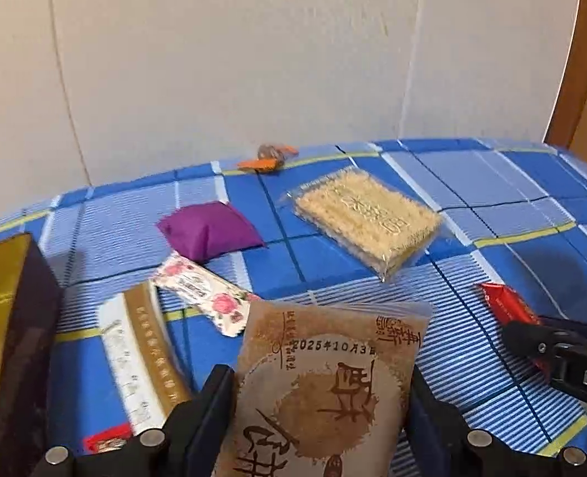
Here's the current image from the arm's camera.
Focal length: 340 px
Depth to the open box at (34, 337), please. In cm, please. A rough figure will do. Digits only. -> 15
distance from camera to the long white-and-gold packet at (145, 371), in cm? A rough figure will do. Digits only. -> 16
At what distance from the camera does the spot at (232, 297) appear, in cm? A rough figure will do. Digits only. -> 19
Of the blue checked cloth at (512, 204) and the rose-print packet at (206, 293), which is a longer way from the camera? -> blue checked cloth
